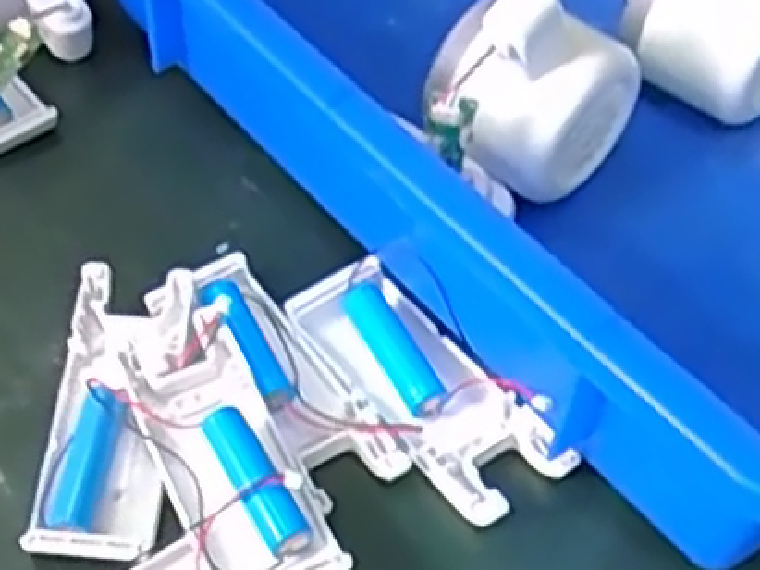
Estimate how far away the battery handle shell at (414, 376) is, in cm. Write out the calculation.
Edge pixels: (299, 292), (509, 510)
Real size ≈ 9.9 cm
Size in pixels = √((509 − 299)² + (510 − 292)²) = 303 px
Focal length ≈ 1210 px
Depth = focal length × real size / size in pixels = 1210 × 9.9 / 303 = 39.5 cm
